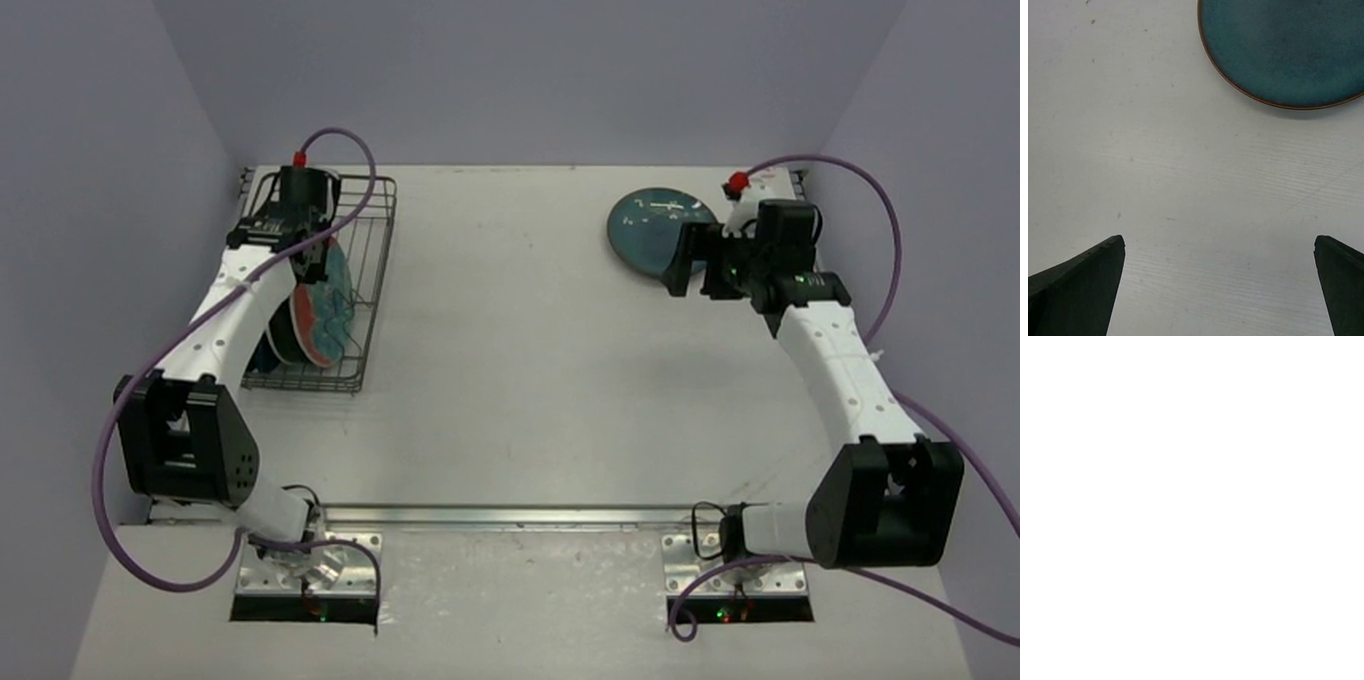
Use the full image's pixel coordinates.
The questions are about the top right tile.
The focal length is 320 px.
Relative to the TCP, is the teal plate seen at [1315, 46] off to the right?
yes
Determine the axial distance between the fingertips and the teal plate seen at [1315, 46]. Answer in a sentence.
The teal plate seen at [1315, 46] lies ahead of the gripper tips, along the gripper axis, by 22.8 cm.
